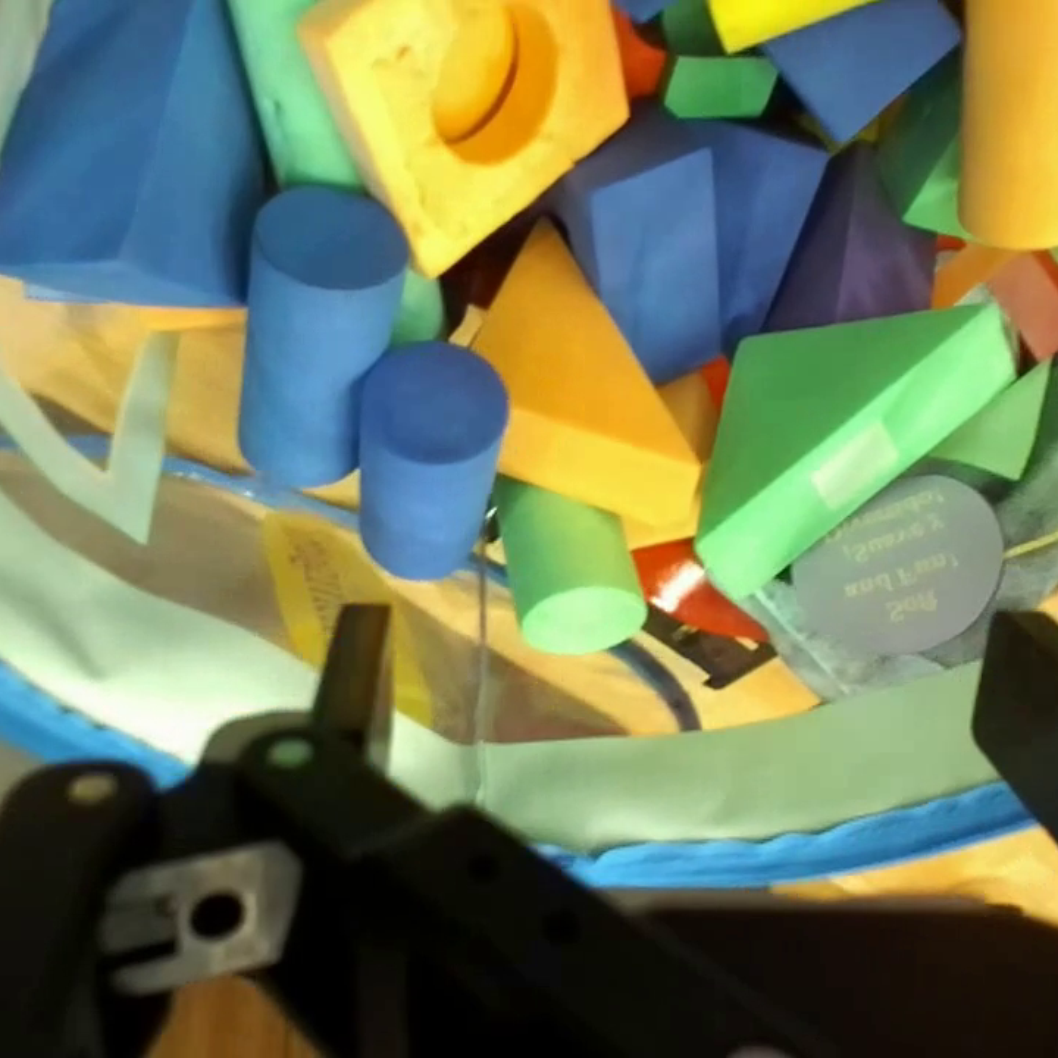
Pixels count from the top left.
Would a gripper entering from the left border of the photo reach the cylinder located at (1049, 53) sooner than one entering from the right border?
1. no
2. yes
-> 1.
If this photo were turned upside down, would the orange block located at (598, 445) show up to the right or left of the rounded blue block located at (331, 252)?
1. right
2. left
-> 2.
Would the cylinder located at (1049, 53) mostly fit inside a crop of the image's right half?
1. yes
2. no
-> 1.
On a centred gripper, which side is a bumper pad against the rounded blue block located at (331, 252) least needed, left or right?
1. right
2. left
-> 1.
